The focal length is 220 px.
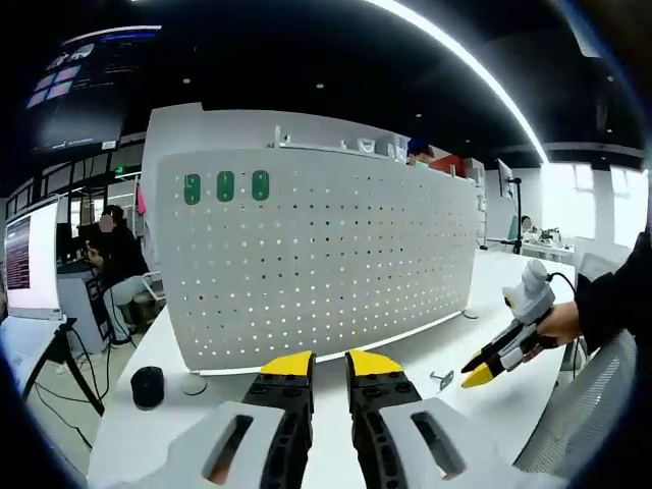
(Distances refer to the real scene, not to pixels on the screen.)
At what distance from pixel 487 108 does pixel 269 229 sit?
11.973ft

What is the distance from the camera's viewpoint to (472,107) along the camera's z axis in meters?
2.092

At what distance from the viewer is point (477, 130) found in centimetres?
270.9

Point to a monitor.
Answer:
(31, 257)

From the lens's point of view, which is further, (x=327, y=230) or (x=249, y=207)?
(x=327, y=230)

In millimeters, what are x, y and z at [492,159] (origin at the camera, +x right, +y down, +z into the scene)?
(3984, -2212, 3727)

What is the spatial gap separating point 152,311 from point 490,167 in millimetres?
7044

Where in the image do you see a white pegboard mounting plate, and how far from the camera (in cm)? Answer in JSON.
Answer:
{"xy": [326, 245], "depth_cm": 34.2}

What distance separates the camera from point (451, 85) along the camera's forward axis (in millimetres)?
1746

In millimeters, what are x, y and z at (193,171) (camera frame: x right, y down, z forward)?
(-193, -114, 250)

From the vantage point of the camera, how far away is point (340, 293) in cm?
36.6

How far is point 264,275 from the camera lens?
314mm

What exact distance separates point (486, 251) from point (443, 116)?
2356mm

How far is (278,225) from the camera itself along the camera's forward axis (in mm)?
311

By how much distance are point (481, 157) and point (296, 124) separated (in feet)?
13.804

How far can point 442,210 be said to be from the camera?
431mm

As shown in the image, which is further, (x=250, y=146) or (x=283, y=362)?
(x=250, y=146)

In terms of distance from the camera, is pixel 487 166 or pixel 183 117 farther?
pixel 487 166

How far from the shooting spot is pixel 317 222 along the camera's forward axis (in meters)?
0.331
